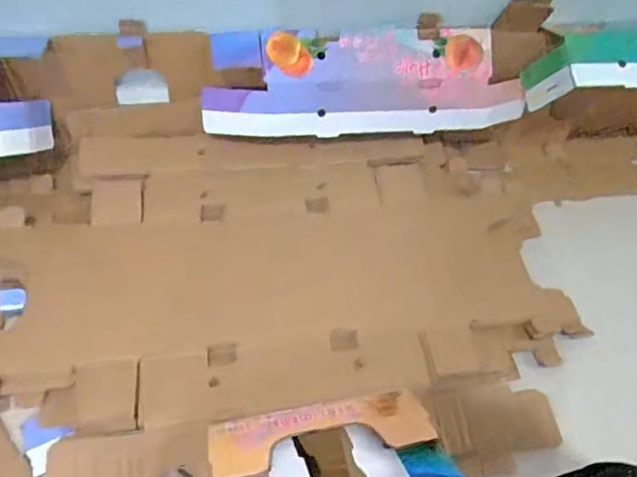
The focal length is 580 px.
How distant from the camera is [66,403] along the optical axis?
30.92 inches

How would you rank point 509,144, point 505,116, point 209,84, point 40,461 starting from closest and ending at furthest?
point 40,461 < point 209,84 < point 505,116 < point 509,144

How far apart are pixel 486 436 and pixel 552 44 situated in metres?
0.624

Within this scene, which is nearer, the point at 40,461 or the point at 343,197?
the point at 40,461

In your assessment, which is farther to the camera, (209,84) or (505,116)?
(505,116)

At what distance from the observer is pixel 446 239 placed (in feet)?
3.295

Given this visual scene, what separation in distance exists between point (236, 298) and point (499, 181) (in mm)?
493

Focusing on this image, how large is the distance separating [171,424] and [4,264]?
1.224ft

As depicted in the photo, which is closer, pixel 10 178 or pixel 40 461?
pixel 40 461

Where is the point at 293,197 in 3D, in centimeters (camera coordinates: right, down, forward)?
(-4.3, -7.0, 100.4)

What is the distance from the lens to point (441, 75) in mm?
1004

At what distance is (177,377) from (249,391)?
0.102 meters

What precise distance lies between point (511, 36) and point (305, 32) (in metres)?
0.342

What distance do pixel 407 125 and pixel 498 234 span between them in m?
0.249

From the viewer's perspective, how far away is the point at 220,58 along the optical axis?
2.979ft

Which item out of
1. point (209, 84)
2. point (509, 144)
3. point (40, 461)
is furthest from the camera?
point (509, 144)

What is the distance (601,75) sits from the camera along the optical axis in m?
0.956

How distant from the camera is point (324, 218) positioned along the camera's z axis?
99.0 centimetres

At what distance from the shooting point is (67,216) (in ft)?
3.090

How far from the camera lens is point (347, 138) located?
1070 mm

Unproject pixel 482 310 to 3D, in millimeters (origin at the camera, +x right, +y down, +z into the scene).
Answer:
(254, 112, 905)

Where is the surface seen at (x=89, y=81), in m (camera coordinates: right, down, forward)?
(-0.373, -0.256, 0.949)

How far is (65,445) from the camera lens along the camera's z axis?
2.346 feet
